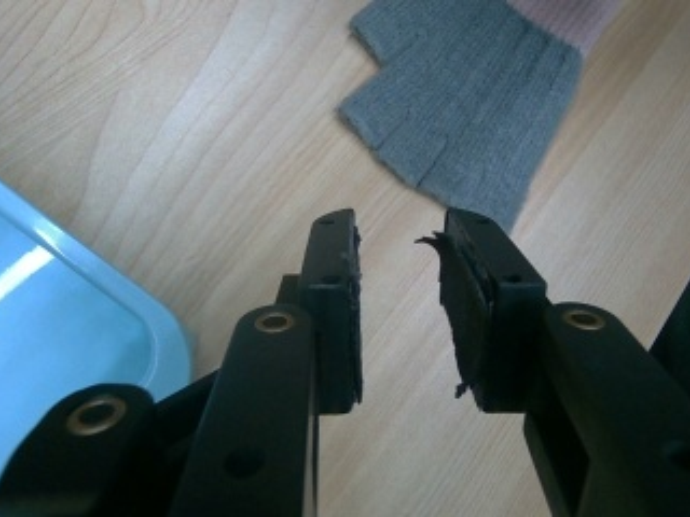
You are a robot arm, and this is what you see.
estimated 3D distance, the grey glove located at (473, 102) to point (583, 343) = 18 centimetres
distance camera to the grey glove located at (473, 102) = 22 centimetres
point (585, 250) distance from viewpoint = 22 centimetres
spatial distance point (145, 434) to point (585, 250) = 22 centimetres
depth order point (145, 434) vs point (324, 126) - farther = point (324, 126)
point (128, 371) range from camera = 19 centimetres
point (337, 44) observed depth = 22 centimetres
